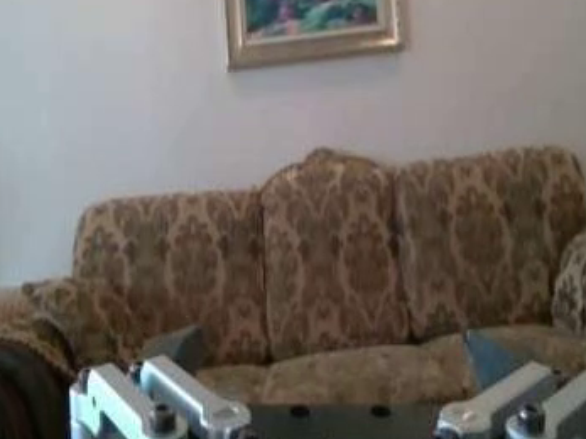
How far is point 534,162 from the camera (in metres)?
2.209

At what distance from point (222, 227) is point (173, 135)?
0.517 metres

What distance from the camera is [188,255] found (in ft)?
7.136

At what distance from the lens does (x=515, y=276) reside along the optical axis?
82.78 inches

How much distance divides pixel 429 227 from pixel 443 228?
52mm

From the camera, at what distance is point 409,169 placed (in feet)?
7.361

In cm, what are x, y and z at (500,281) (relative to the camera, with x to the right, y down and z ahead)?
(78.8, 17.2, 209.8)

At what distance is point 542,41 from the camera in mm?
2512

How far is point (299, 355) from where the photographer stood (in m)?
2.076

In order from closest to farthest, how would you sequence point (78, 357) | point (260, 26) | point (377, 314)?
point (78, 357) → point (377, 314) → point (260, 26)

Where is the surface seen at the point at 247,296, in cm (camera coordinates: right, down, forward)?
(-17.4, 21.7, 214.5)

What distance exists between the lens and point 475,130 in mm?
2511

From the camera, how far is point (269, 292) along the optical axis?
214.9 centimetres

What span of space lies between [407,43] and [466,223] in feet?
2.443

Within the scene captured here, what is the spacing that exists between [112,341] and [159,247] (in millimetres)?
457

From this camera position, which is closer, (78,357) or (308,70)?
(78,357)

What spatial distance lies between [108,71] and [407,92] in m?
1.385

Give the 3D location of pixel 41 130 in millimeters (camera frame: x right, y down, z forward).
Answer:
(-1155, -308, 2521)

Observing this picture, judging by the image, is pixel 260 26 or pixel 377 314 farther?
pixel 260 26

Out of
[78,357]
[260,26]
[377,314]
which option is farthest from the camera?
[260,26]

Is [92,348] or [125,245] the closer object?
[92,348]

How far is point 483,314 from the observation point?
2072 millimetres

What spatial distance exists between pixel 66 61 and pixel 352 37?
1327 millimetres
